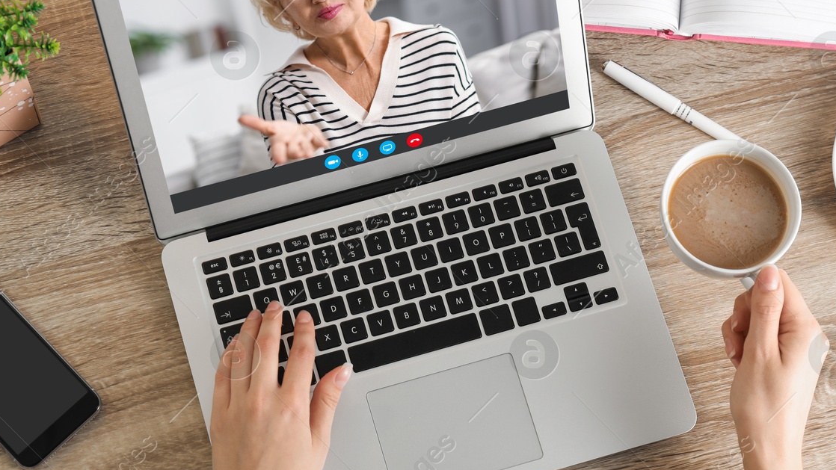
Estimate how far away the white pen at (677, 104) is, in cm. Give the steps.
Edges: (604, 64), (728, 139)
Actual span across the view: about 16.0 cm
Apparent span = sqrt((728 - 604)^2 + (139 - 64)^2) = 145 px
Focal length: about 720 px
Distance = focal length * actual span / apparent span = 720 * 16.0 / 145 = 79.4 cm
